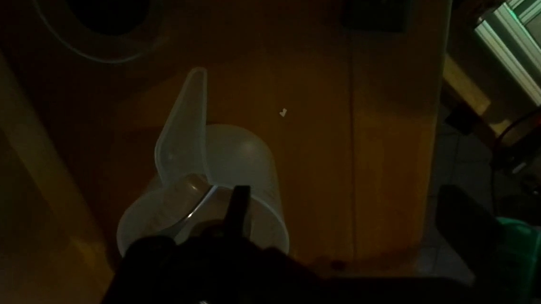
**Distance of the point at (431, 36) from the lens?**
30.2 cm

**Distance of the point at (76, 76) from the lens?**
33.2 cm

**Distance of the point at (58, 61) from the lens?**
32.5 cm

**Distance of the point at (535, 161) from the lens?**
43.1 cm

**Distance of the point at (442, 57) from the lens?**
31.3 cm

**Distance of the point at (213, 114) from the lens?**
34.9 cm

